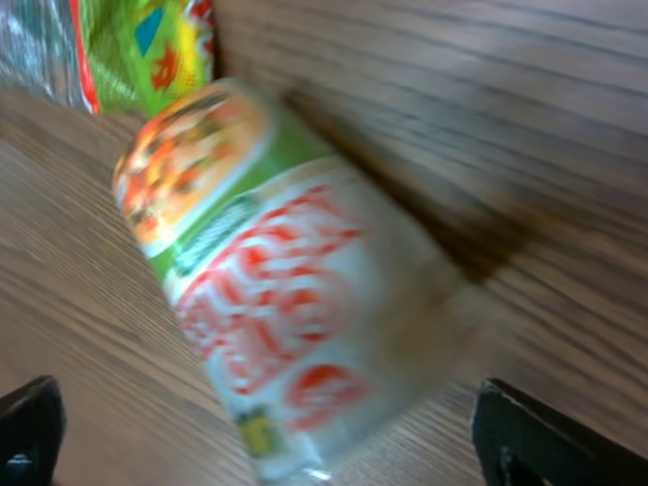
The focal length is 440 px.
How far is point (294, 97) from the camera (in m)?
0.18
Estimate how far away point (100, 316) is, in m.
0.27
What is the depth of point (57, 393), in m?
0.09
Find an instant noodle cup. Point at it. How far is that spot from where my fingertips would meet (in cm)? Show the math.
Where the fingertips would meet: pixel (265, 402), depth: about 9.5 cm
Instant noodle cup: pixel (311, 281), depth: about 11.3 cm
Forward = object depth - fingertip depth = 11.3 - 9.5 = 1.8 cm
Right of the fingertips: about 1.2 cm
Down from the fingertips: about -2.4 cm
Distance = sqrt(forward^2 + right^2 + down^2) = sqrt(1.8^2 + 1.2^2 + (-2.4)^2) = 3.2 cm
